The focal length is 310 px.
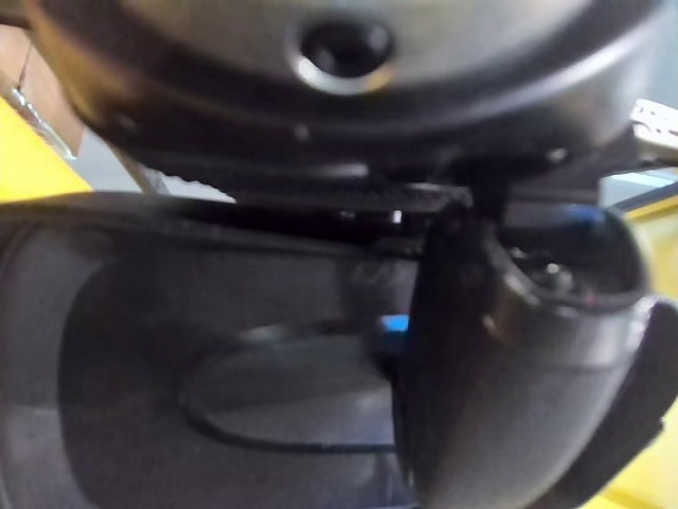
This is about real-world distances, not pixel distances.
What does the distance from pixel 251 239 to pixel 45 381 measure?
0.077m

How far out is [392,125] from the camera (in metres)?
0.048

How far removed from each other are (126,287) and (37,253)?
0.93 inches

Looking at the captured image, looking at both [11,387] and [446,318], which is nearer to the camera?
[446,318]

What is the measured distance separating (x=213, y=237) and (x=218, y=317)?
0.077 ft

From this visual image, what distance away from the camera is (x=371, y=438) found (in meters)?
0.103

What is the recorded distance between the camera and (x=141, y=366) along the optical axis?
9.5cm

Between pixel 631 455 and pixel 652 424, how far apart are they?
0.013 m

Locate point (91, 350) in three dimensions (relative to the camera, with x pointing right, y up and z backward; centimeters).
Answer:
(-7.8, -2.3, -9.4)

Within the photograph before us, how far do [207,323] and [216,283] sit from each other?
0.013m

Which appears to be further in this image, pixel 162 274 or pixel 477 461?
pixel 162 274

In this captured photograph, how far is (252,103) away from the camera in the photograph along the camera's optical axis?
0.047 metres

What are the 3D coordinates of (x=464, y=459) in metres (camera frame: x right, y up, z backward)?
(0.023, -0.039, -0.066)

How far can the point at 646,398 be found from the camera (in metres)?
0.094

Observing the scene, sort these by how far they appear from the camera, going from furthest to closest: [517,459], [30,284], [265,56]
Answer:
[30,284], [517,459], [265,56]

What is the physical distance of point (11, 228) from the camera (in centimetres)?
8.0

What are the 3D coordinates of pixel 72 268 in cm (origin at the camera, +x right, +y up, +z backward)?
(-7.8, 0.2, -8.7)

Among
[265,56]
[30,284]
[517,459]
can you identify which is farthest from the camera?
[30,284]

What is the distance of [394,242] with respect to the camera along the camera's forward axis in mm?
87

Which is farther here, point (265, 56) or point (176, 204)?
point (176, 204)

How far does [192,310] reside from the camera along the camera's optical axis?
0.091m

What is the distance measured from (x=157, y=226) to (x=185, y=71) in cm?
5.1

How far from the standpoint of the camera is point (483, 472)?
67mm
